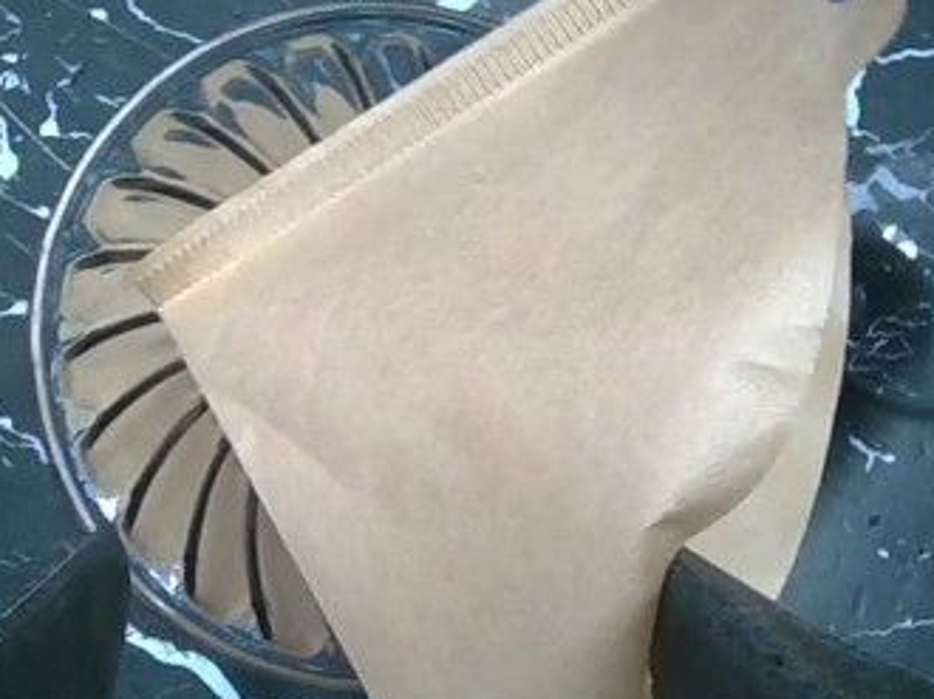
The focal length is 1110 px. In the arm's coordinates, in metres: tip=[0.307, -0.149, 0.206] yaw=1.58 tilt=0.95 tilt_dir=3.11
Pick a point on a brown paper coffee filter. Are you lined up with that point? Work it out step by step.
Brown paper coffee filter: at (510, 341)
Where the gripper would land if it went straight down: (378, 565)
Gap right in the image ≈ 0.018 m
Gap up in the image ≈ 0.031 m
Image right, in the arm's axes = (cos(yaw), sin(yaw)) = (cos(1.58), sin(1.58)) = (-0.009, 1.000)
Image up, in the arm's axes = (-sin(yaw), cos(yaw)) = (-1.000, -0.009)
Move = gap right × image right + gap up × image up = 0.018 × (-0.009, 1.000) + 0.031 × (-1.000, -0.009) = (-0.031, 0.018) m
New position = tip + move = (0.307, -0.149) + (-0.031, 0.018) = (0.276, -0.131) m
Distance to move = √((-0.031)² + 0.018²) = 0.036 m
Lined up (within 0.02 m)? 0.036 ≥ 0.02, so no
